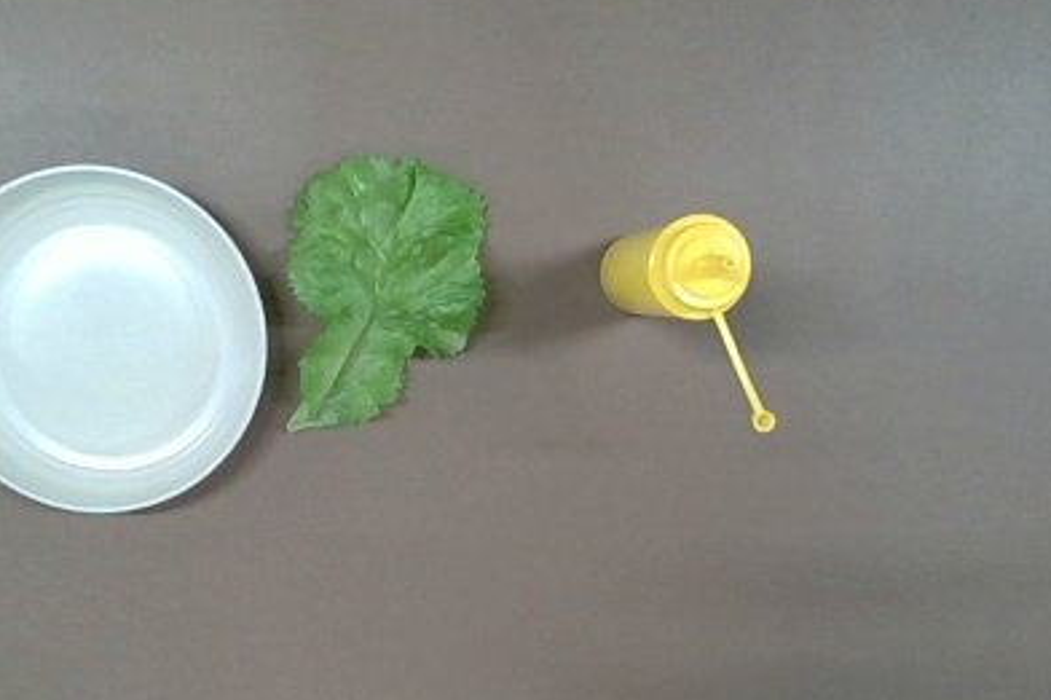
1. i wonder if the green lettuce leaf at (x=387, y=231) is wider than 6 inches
No.
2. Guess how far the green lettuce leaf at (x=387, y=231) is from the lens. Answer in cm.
~58.7 centimeters.
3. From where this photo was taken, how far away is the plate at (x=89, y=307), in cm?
~60.9 centimeters.
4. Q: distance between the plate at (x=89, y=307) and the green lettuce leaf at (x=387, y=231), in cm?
~18.2 centimeters.
